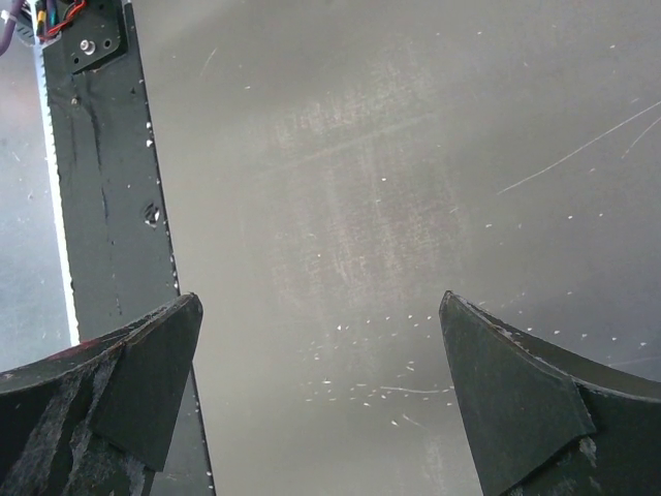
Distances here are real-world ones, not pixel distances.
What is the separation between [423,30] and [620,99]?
0.135 metres

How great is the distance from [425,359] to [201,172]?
234mm

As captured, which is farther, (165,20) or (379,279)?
(165,20)

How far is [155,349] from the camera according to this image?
110 millimetres

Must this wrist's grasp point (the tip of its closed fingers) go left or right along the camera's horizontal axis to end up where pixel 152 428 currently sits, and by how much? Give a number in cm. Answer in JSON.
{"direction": "left", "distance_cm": 4.5}

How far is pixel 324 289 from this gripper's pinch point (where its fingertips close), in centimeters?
15.2

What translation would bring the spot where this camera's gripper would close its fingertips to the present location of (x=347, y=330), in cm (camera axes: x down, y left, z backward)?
(3.7, -1.6, -14.4)

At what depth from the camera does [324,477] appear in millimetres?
292

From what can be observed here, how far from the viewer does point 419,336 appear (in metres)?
0.276

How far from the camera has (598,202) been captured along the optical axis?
0.245 m

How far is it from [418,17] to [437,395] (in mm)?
266

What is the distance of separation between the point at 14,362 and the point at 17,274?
0.087 meters

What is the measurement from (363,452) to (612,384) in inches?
9.59

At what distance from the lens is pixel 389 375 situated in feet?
0.922

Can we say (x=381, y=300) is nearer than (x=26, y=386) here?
No

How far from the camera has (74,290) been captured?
0.378 m

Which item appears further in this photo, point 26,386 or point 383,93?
point 383,93

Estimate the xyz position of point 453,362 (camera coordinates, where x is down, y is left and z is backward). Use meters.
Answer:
(0.037, -0.042, -0.136)

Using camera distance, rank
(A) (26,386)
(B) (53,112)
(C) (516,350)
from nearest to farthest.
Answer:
(A) (26,386) < (C) (516,350) < (B) (53,112)

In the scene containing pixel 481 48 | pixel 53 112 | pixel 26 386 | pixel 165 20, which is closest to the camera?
pixel 26 386

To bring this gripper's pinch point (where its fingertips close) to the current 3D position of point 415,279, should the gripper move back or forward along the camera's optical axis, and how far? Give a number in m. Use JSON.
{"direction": "forward", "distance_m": 0.130}

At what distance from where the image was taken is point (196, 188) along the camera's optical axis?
34.4 centimetres

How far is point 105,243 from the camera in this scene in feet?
1.212

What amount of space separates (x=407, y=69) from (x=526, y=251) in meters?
0.152

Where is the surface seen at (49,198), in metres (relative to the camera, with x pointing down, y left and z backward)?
(-0.052, 0.279, -0.396)

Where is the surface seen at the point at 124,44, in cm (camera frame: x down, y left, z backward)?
(-19.5, 19.5, -37.8)

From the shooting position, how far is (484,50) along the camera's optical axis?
27.2cm
